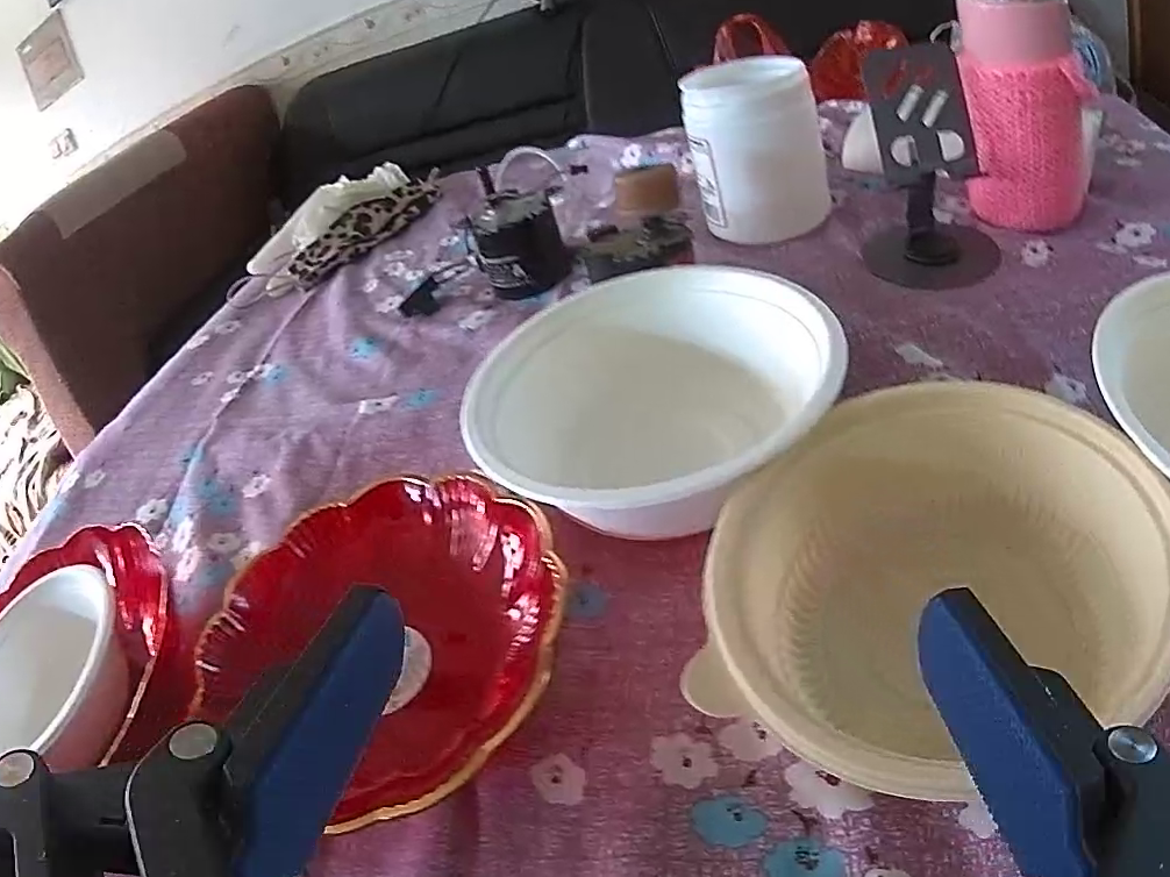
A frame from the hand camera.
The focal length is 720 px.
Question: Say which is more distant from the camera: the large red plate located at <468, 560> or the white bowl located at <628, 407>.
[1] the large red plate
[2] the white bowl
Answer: 2

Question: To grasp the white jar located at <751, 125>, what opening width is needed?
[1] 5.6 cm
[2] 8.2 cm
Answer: 2

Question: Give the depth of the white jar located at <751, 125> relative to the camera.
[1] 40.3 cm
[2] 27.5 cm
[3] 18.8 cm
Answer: 1

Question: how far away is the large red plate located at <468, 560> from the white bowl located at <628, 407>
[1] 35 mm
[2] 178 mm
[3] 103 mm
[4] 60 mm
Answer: 3

